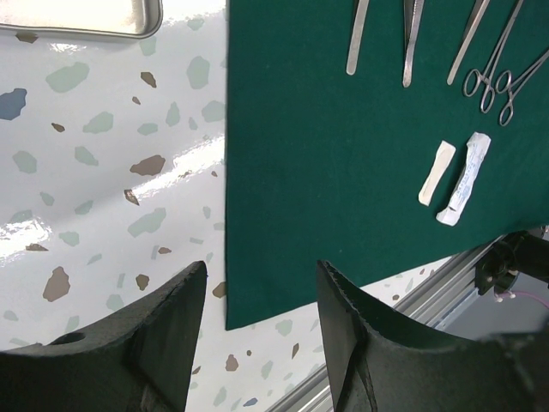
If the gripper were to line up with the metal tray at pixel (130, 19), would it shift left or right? left
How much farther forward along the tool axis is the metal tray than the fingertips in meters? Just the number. 0.110
